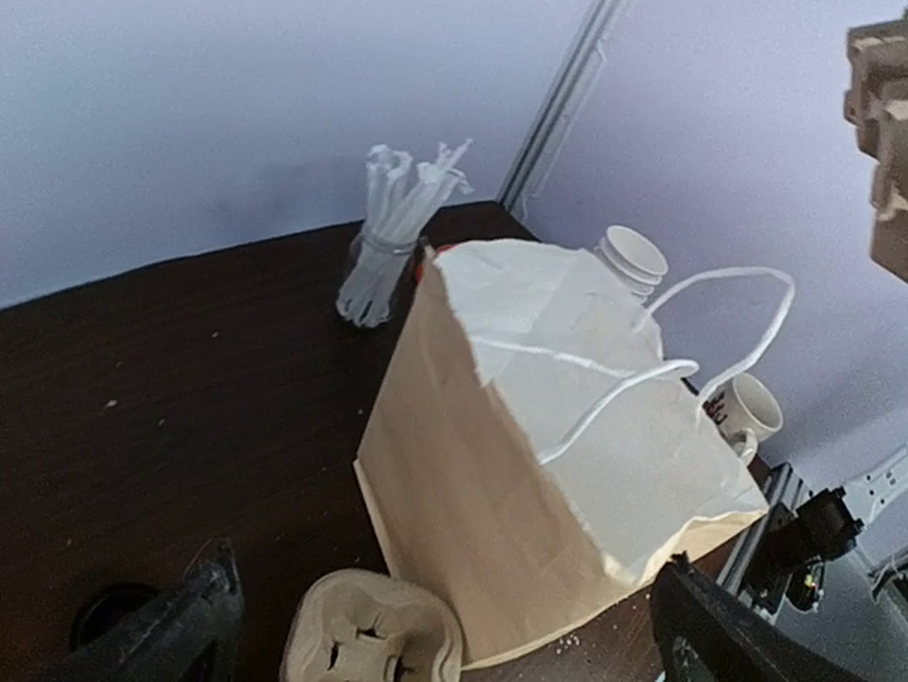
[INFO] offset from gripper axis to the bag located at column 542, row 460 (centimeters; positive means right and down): 3.9, 4.4
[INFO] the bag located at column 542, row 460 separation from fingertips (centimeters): 11.5
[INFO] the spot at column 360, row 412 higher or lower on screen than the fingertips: higher
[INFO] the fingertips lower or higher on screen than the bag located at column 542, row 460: lower
